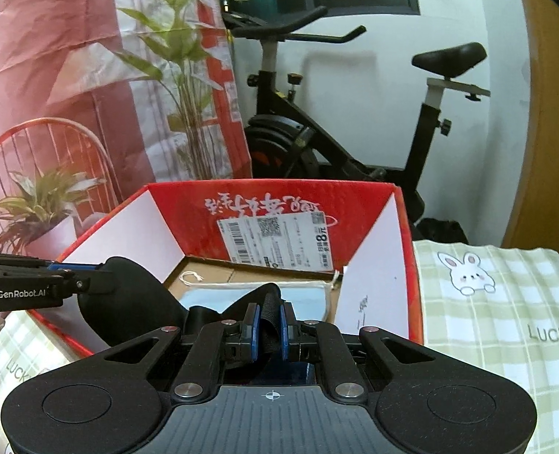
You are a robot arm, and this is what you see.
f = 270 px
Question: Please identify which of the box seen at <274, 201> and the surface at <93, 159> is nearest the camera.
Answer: The box seen at <274, 201>

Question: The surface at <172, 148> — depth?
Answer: 73.3 centimeters

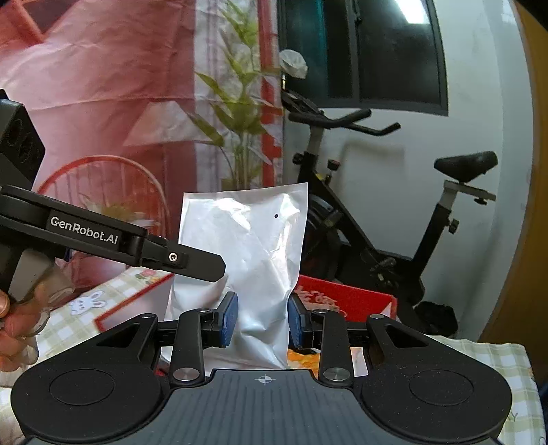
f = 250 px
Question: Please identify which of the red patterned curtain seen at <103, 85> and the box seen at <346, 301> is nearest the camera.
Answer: The box

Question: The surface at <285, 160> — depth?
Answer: 116.4 centimeters

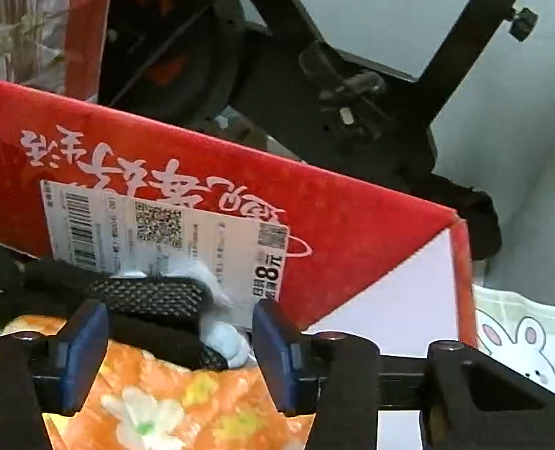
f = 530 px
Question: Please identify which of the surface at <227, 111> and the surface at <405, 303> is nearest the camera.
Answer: The surface at <405, 303>

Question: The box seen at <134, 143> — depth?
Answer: 23.6 centimeters

